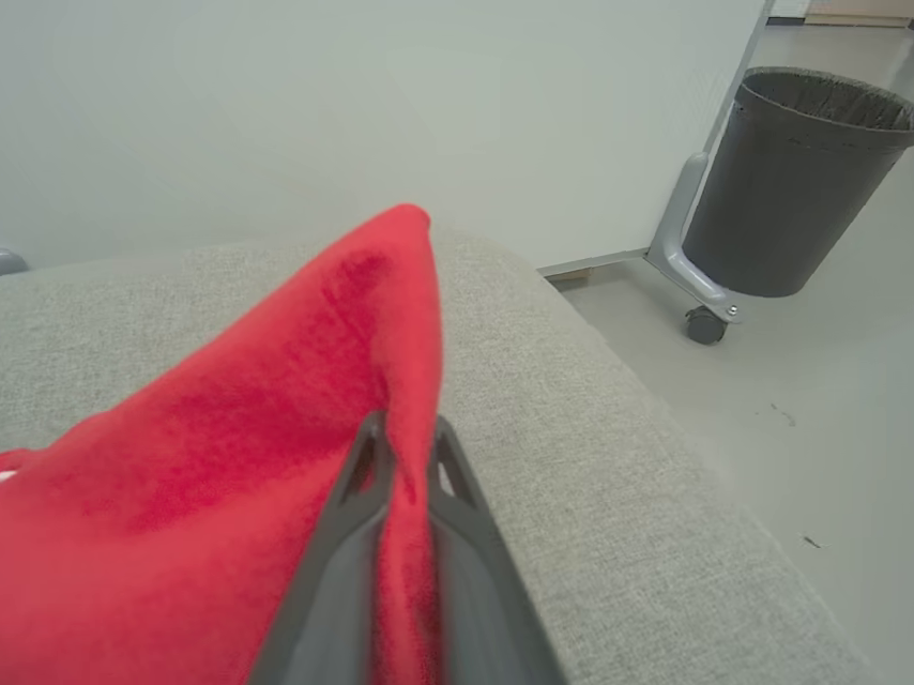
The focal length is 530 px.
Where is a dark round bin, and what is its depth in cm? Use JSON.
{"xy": [821, 130], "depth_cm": 71.6}
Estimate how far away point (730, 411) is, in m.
0.73
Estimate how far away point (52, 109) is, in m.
0.49
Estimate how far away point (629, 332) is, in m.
0.92
